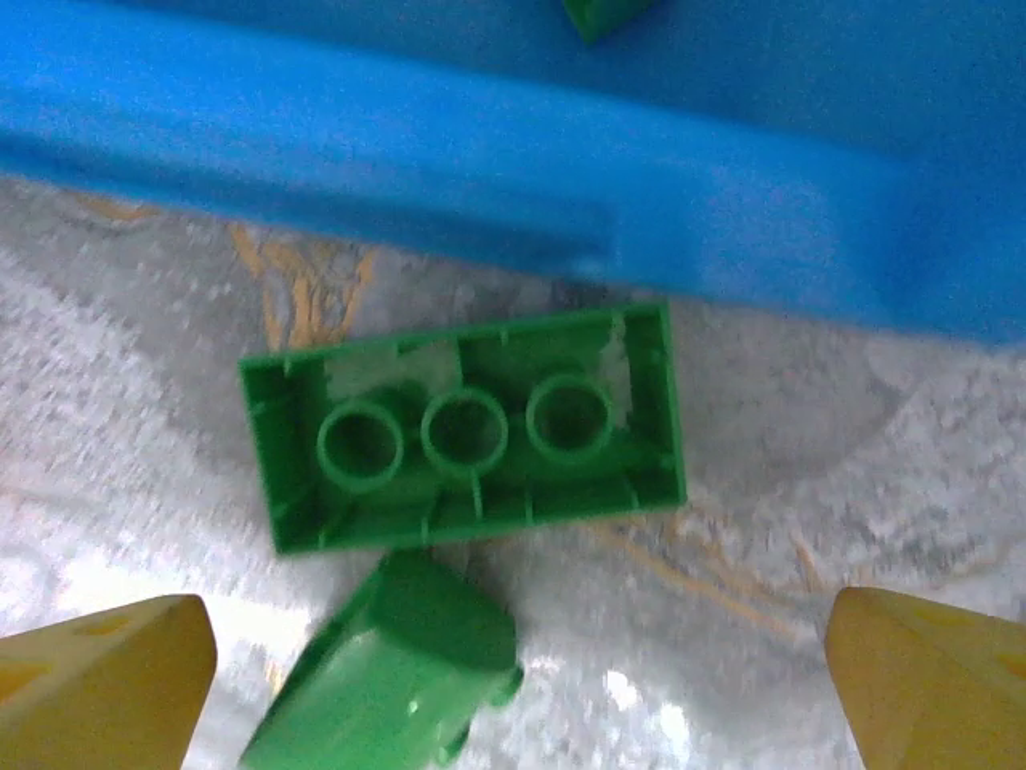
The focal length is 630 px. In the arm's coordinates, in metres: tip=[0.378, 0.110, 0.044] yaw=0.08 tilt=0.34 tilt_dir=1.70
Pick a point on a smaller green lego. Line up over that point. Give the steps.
Smaller green lego: at (393, 666)
Where the gripper would land: (523, 556)
Offset right in the image ≈ -0.020 m
Offset up in the image ≈ -0.006 m
Image right, in the arm's axes = (cos(yaw), sin(yaw)) = (cos(0.08), sin(0.08)) = (0.997, 0.080)
Image up, in the arm's axes = (-sin(yaw), cos(yaw)) = (-0.080, 0.997)
Move = offset right * image right + offset up * image up = -0.020 * (0.997, 0.080) + (-0.006) * (-0.080, 0.997) = (-0.019, -0.008) m
New position = tip + move = (0.378, 0.110) + (-0.019, -0.008) = (0.359, 0.102) m
Distance to move = sqrt((-0.019)^2 + (-0.008)^2) = 0.021 m
Lined up already (within 0.02 m)? 0.021 >= 0.02, so no
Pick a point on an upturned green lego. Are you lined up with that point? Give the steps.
Upturned green lego: at (465, 425)
Where the gripper would land: (523, 556)
Offset right in the image ≈ -0.010 m
Offset up in the image ≈ 0.027 m
Image right, in the arm's axes = (cos(yaw), sin(yaw)) = (cos(0.08), sin(0.08)) = (0.997, 0.080)
Image up, in the arm's axes = (-sin(yaw), cos(yaw)) = (-0.080, 0.997)
Move = offset right * image right + offset up * image up = -0.010 * (0.997, 0.080) + 0.027 * (-0.080, 0.997) = (-0.012, 0.026) m
New position = tip + move = (0.378, 0.110) + (-0.012, 0.026) = (0.366, 0.136) m
Distance to move = sqrt((-0.012)^2 + 0.026^2) = 0.029 m
Lined up (within 0.02 m)? 0.029 >= 0.02, so no
